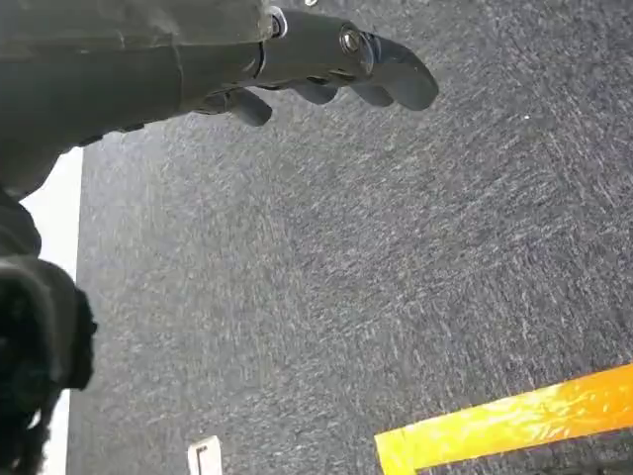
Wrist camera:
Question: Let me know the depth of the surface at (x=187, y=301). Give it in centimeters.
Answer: 110.3

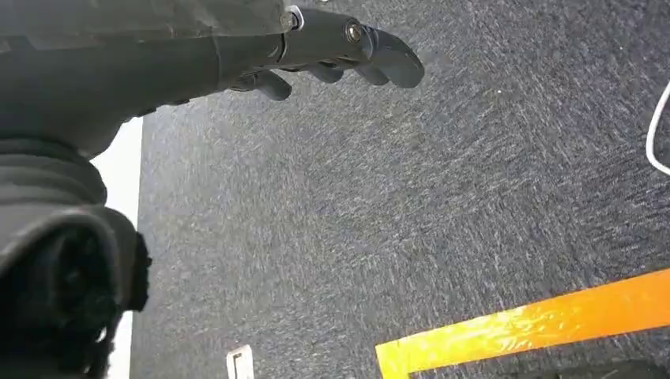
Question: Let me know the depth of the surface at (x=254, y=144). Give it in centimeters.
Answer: 109.9

